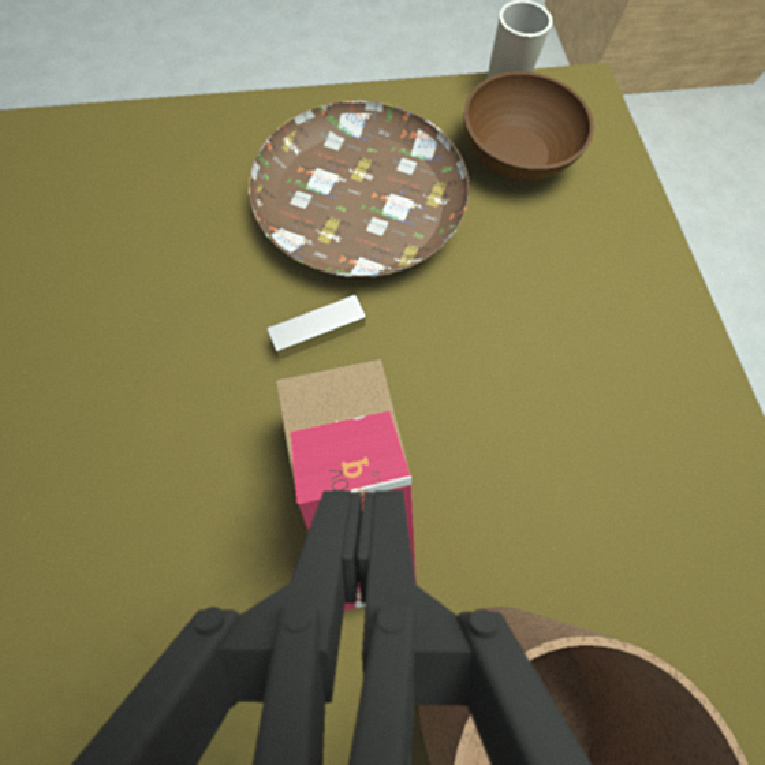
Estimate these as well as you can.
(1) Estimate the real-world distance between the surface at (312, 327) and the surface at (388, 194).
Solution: 0.179 m.
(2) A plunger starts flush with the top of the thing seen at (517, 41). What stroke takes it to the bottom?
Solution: 0.077 m.
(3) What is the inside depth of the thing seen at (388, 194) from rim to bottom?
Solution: 0.024 m.
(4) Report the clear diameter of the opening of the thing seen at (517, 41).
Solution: 0.050 m.
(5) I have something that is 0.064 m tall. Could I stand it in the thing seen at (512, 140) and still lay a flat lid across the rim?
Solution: Nope.
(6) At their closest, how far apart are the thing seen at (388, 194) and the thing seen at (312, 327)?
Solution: 0.017 m.
